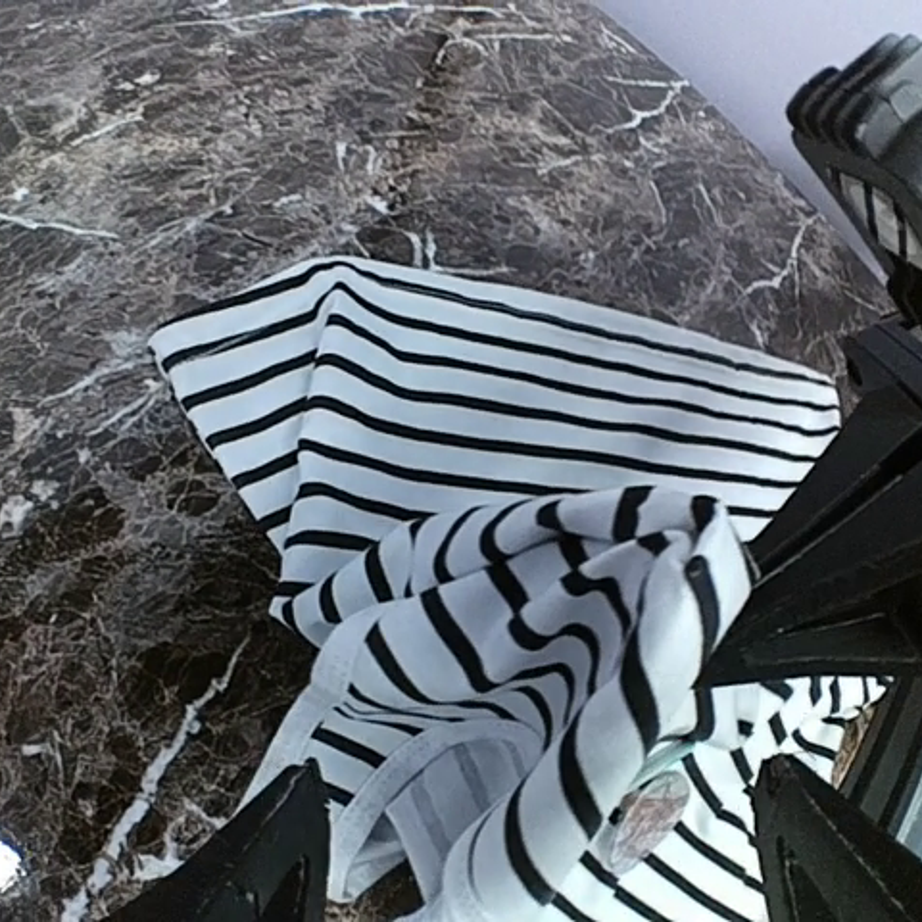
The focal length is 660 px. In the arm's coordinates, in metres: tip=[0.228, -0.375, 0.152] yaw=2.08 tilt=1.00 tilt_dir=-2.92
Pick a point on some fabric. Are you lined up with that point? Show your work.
Fabric: at (488, 408)
Going straight down, the gripper lands at: (380, 802)
Error right in the image: about 0.039 m
Error up in the image: about 0.163 m
Image right, in the arm's axes = (cos(yaw), sin(yaw)) = (cos(2.08), sin(2.08)) = (-0.487, 0.873)
Image up, in the arm's axes = (-sin(yaw), cos(yaw)) = (-0.873, -0.487)
Move = error right * image right + error up * image up = 0.039 * (-0.487, 0.873) + 0.163 * (-0.873, -0.487) = (-0.161, -0.045) m
New position = tip + move = (0.228, -0.375) + (-0.161, -0.045) = (0.067, -0.420) m
Length of the move = sqrt((-0.161)^2 + (-0.045)^2) = 0.167 m
Lined up (within 0.02 m)? 0.167 >= 0.02, so no
